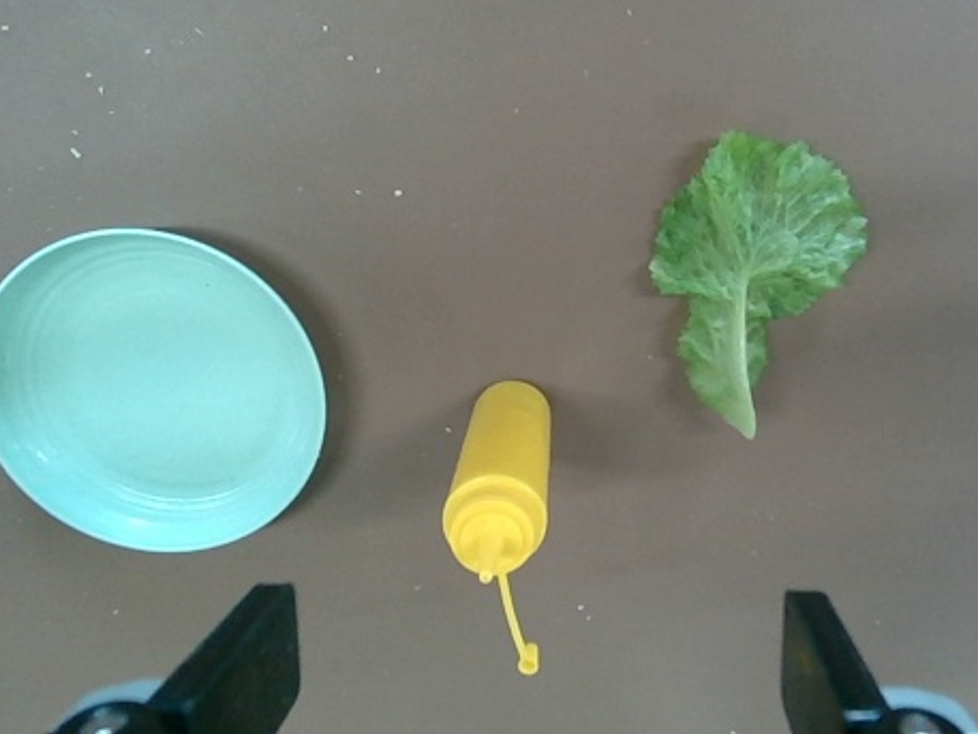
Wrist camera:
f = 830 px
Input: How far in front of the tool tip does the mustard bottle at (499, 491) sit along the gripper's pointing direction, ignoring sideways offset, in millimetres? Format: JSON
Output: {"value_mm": 200}
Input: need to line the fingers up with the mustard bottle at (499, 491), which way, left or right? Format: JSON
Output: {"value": "left"}
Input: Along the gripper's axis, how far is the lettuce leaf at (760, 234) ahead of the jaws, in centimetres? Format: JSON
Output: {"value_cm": 31.4}
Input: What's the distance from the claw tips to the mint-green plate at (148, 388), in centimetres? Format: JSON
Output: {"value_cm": 41.8}
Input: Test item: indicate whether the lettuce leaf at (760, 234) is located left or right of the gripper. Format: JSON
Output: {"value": "right"}
